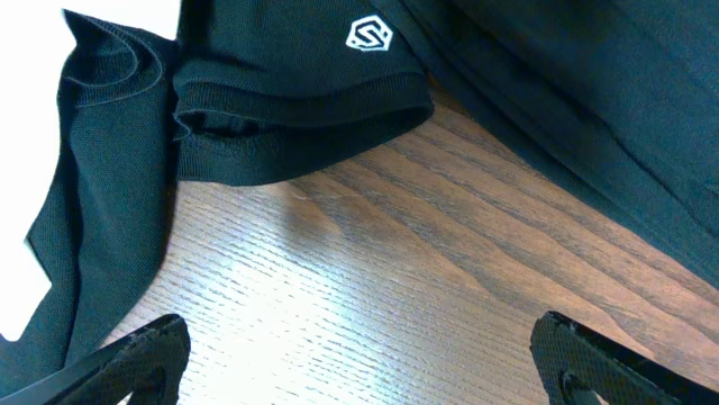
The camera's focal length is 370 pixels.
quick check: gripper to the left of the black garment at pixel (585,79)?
Yes
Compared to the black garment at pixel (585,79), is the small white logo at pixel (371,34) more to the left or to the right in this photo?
Left
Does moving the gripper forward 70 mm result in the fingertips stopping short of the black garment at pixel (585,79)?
Yes
